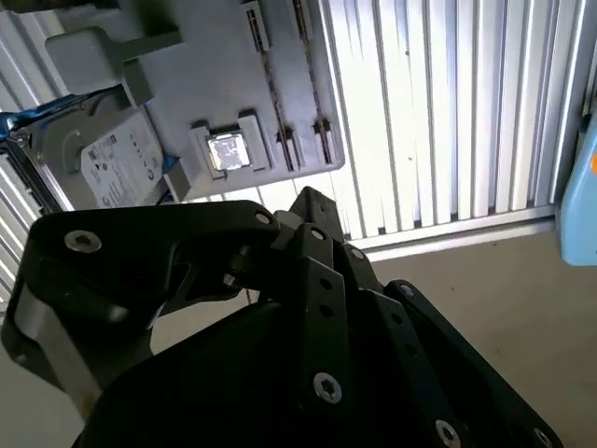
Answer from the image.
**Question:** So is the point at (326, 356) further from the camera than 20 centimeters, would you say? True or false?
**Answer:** False

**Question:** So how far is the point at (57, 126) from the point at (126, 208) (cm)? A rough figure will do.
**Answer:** 19 centimeters

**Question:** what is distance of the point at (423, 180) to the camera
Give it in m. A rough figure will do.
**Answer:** 0.38 meters

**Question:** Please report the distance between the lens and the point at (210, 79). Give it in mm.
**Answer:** 325 millimeters

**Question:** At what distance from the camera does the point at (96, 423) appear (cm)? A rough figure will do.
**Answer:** 5 centimeters

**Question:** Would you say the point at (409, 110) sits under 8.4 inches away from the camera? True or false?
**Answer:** False

